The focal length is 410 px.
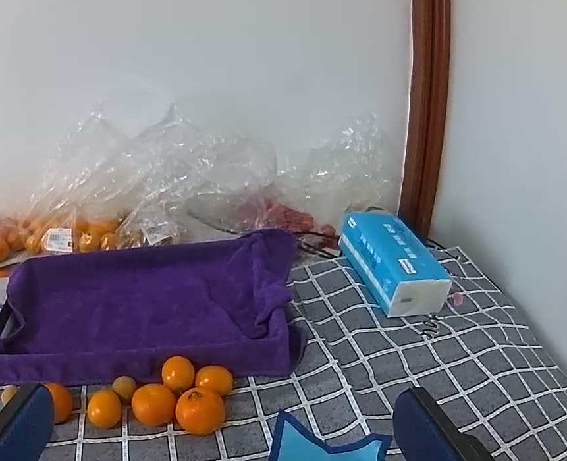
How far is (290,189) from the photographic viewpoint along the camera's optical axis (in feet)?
2.164

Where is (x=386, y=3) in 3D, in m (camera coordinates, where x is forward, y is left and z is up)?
(0.634, -0.197, 0.408)

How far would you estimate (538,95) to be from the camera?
46.6 cm

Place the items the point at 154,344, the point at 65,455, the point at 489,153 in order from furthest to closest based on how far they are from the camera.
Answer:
the point at 489,153 → the point at 154,344 → the point at 65,455

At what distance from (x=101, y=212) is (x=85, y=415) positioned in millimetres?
353

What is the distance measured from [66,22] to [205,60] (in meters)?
0.236

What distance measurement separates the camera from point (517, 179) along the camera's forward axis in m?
0.536

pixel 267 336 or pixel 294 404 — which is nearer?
pixel 294 404

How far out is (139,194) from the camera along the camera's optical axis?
0.593 metres

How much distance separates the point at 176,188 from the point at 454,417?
456 millimetres

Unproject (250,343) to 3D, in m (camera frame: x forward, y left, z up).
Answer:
(0.377, 0.030, -0.108)

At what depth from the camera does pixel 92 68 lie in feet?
1.834

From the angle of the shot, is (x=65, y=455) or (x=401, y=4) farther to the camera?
(x=401, y=4)

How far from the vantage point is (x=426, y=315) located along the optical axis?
47.9cm

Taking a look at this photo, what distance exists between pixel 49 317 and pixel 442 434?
1.574ft

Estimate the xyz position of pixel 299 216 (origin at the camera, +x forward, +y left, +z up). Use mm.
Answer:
(635, -25, 22)

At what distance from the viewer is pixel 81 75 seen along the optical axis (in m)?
0.559

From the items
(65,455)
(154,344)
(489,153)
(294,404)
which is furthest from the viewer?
(489,153)

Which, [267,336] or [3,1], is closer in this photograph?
[267,336]

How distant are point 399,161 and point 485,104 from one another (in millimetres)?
228

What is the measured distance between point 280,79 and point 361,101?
0.508ft

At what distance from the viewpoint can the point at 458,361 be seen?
40.0 cm

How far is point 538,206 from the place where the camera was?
19.67 inches
